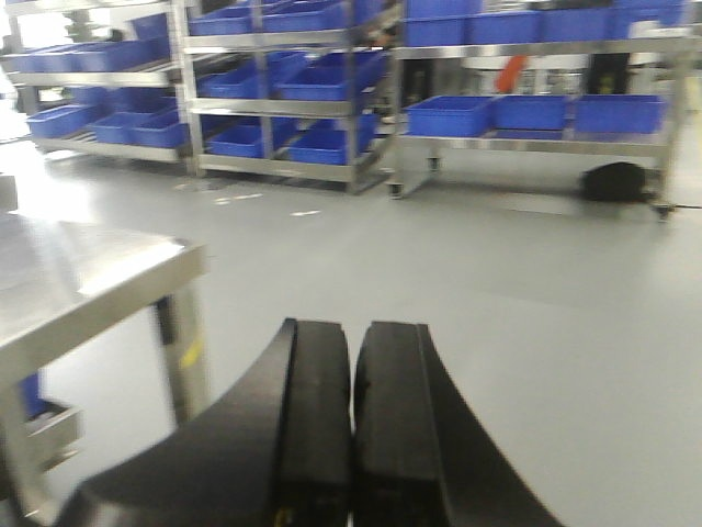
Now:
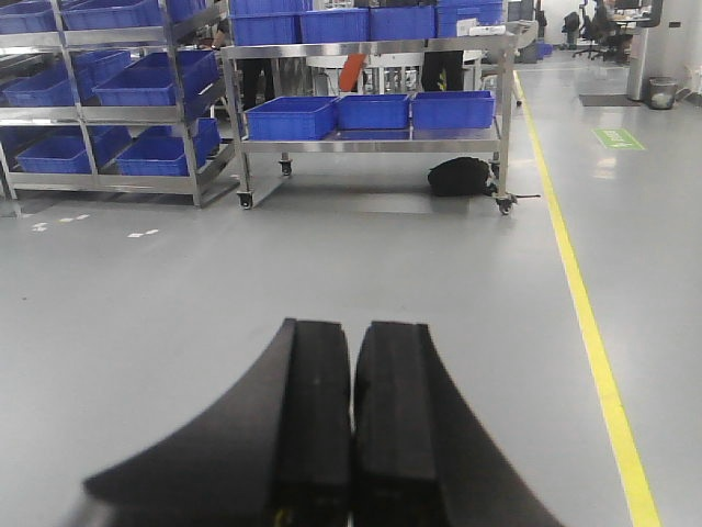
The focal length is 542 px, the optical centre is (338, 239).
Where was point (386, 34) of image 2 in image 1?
[556, 36]
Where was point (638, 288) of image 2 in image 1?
out of view
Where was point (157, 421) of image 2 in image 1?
hidden
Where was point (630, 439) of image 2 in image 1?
out of view
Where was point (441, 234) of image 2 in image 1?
[591, 238]
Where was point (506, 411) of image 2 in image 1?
[633, 409]
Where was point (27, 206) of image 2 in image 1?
[213, 184]
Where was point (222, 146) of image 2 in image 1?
[377, 140]
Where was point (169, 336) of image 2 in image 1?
[320, 299]
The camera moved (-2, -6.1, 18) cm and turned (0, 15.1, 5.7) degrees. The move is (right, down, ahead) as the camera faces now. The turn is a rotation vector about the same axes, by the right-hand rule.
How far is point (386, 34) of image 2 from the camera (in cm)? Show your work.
In image 1: (556, 36)
Lens distortion: small
Without the rotation = (556, 36) rotated by (0, -15.1, -5.7) degrees = (384, 36)
Disparity in x = 384 - 386 = -2 px, too small to triangulate
Depth ≈ 267.6 cm
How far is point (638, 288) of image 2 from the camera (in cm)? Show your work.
In image 1: out of view, so can't triangulate
Depth ≈ 200.5 cm
